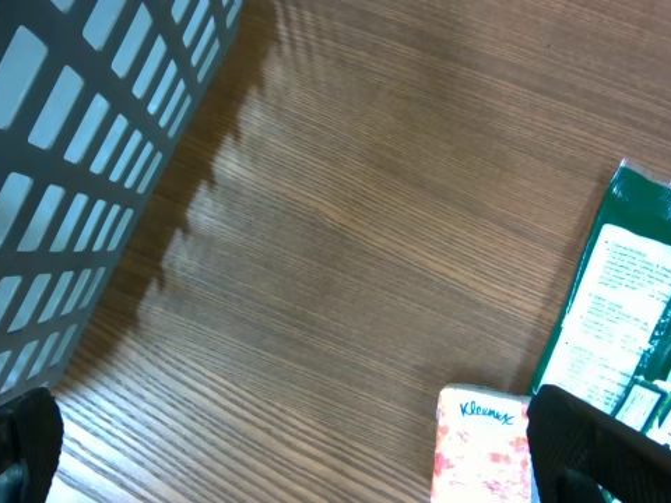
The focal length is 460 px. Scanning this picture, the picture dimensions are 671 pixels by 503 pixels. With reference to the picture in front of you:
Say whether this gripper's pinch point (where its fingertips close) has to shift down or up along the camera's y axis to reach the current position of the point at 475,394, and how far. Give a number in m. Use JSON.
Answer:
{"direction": "down", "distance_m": 0.051}

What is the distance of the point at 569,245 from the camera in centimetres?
30.9

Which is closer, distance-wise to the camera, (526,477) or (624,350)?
(526,477)

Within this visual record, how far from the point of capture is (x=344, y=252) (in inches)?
11.92

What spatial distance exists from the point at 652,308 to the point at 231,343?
0.265 m

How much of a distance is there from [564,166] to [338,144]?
149 mm

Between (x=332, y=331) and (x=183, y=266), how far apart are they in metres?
0.108

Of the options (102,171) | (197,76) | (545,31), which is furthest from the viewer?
(545,31)

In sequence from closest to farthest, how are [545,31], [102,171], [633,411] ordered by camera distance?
[102,171]
[633,411]
[545,31]

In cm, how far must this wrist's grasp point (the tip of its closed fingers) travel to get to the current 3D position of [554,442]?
4.9

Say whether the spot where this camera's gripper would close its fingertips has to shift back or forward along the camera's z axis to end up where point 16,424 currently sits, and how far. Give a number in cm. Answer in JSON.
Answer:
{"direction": "back", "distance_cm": 2.0}

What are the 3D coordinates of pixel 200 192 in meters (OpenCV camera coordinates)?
(-0.092, -0.040, 0.302)

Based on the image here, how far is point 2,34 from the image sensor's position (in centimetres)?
11.3

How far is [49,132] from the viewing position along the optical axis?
152 millimetres

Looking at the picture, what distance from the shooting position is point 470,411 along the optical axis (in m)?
0.272

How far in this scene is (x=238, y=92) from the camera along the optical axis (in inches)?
12.08

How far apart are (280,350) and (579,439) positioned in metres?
0.234

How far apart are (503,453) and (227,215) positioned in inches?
8.77

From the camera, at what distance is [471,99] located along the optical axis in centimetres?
31.3

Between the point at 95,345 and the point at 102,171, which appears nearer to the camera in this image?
the point at 102,171

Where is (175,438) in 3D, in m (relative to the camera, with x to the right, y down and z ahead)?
(-0.106, 0.124, 0.291)

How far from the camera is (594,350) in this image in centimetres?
29.4

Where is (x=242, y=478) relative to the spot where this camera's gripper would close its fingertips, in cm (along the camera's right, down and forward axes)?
(-5.3, 11.5, 19.7)

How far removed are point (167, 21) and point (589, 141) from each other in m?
0.271

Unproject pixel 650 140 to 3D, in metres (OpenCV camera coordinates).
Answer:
(0.207, -0.073, 0.315)

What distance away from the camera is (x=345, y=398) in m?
0.297

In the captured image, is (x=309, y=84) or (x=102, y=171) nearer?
(x=102, y=171)
